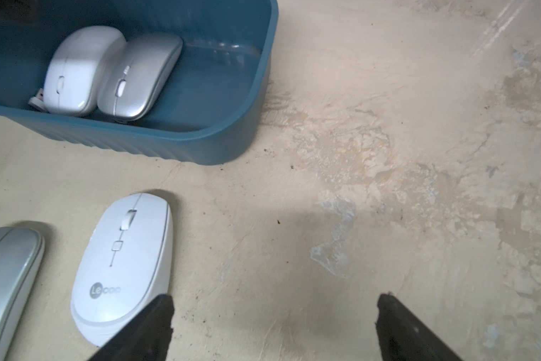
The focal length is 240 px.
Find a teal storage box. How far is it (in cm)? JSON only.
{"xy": [220, 10], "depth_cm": 23.2}
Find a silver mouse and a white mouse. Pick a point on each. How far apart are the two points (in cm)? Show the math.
Silver mouse: at (138, 76), depth ≈ 23.4 cm
White mouse: at (123, 270), depth ≈ 16.2 cm
Gap across the image ≈ 15.3 cm
Depth gap = 23.4 − 16.2 = 7.2 cm
Distance = √(gap across the image² + depth gap²) = √(15.3² + 7.2²) = 16.9 cm
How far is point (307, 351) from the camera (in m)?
0.164
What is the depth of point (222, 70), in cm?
26.2
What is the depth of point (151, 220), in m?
0.181
